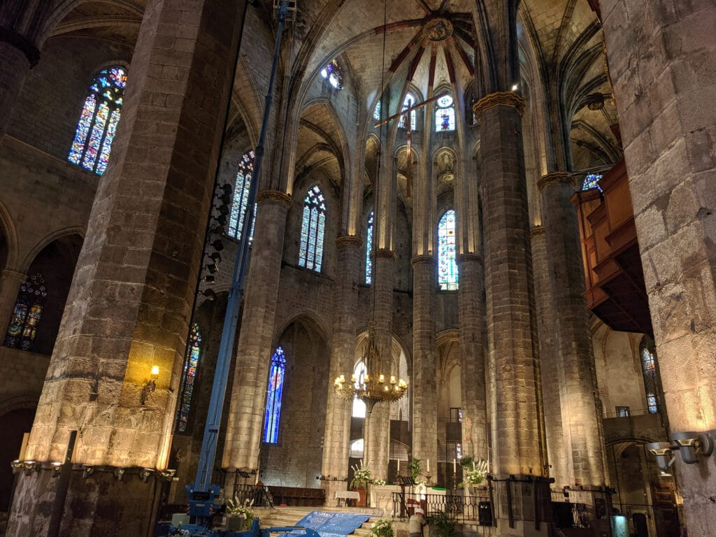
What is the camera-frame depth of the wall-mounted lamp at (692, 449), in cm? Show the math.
Edge pixels: (671, 440), (713, 440)
Actual span across the line of sight ≈ 26.2 cm
Span in pixels = 713 - 671 = 42 px
Focal length ≈ 530 px
Distance from the camera = focal length · actual span / span in pixels = 530 · 26.2 / 42 = 330.6 cm
